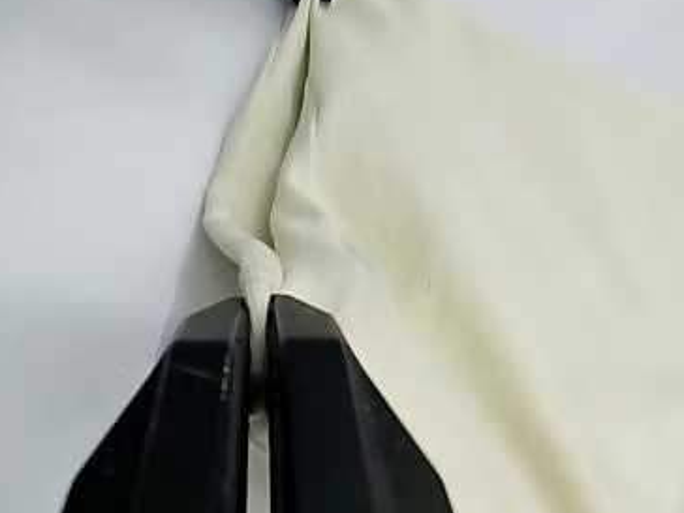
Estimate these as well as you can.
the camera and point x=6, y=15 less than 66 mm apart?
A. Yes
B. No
B. No
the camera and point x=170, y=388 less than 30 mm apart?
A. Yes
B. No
B. No
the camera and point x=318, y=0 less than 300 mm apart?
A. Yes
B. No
A. Yes
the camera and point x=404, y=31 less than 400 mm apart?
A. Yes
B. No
A. Yes
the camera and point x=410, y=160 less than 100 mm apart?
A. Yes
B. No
B. No
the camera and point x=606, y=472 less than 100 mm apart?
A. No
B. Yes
A. No
